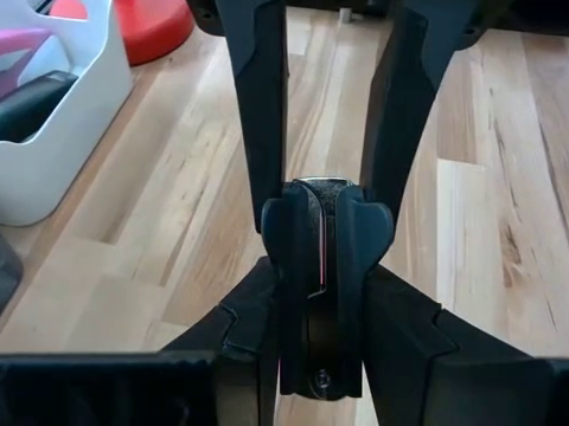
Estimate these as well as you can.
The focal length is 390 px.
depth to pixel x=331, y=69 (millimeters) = 385
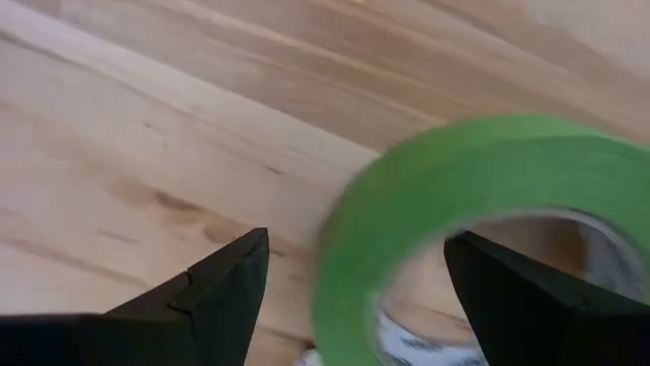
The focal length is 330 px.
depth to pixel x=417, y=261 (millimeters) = 126
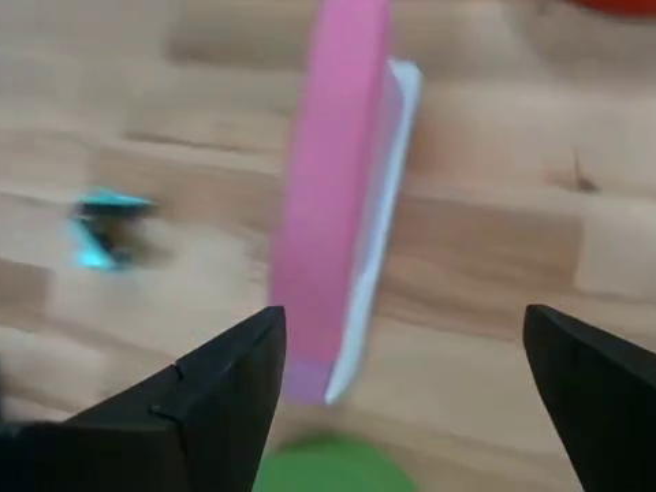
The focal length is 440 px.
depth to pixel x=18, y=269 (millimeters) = 311
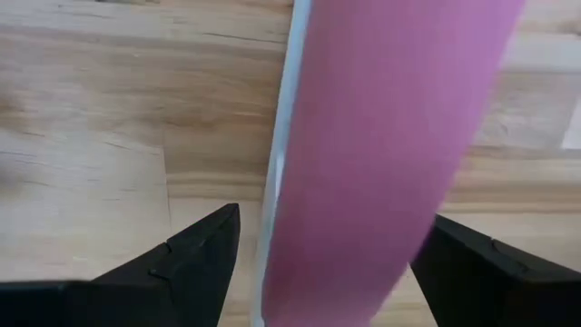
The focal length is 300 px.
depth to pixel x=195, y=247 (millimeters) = 71
